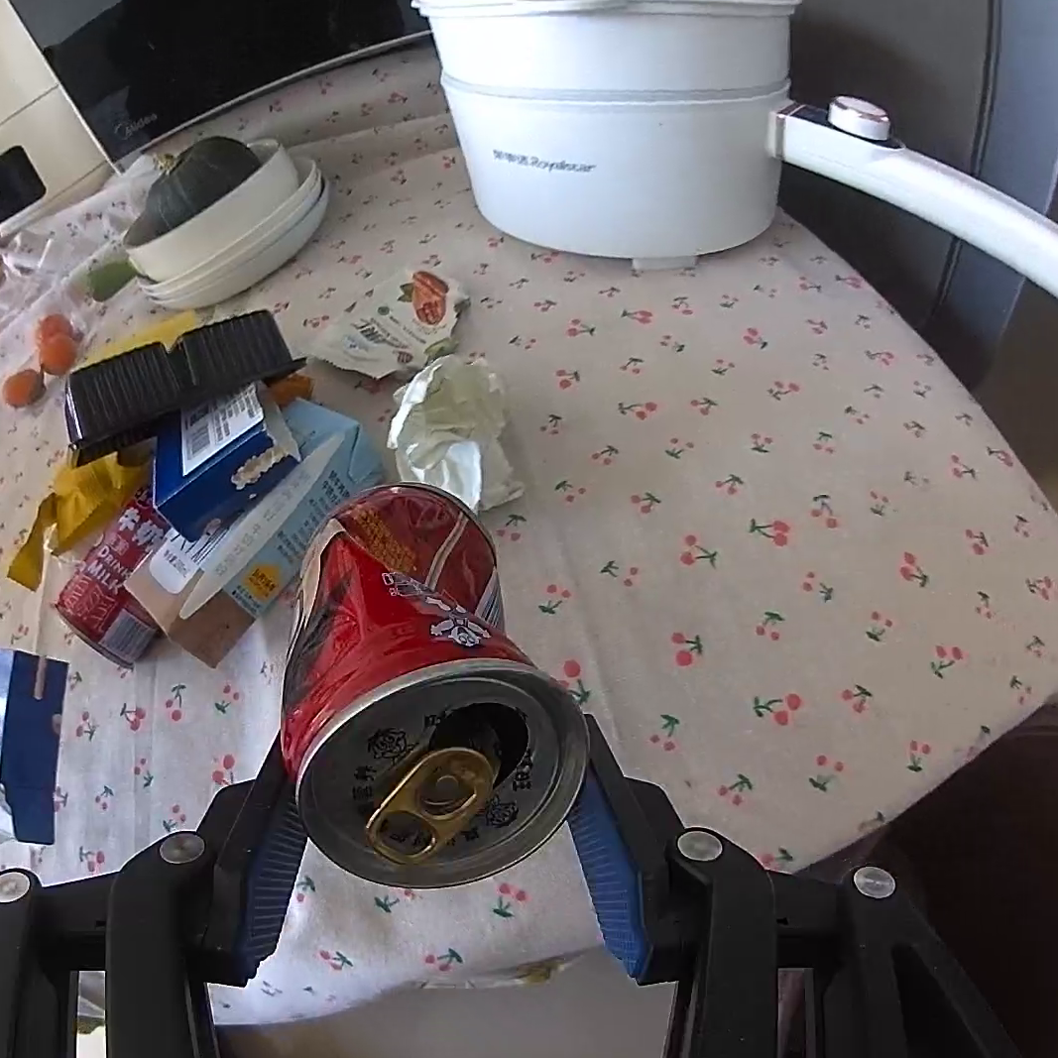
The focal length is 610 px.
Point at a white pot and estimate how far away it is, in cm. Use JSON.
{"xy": [627, 117], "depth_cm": 23.1}
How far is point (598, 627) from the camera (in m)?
0.218
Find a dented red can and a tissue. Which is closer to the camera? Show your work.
Dented red can: pixel (434, 757), depth ≈ 9.5 cm
Tissue: pixel (445, 430), depth ≈ 21.6 cm
Depths: 9.5 < 21.6
Closer: dented red can
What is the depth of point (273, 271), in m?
0.403
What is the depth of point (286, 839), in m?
0.089
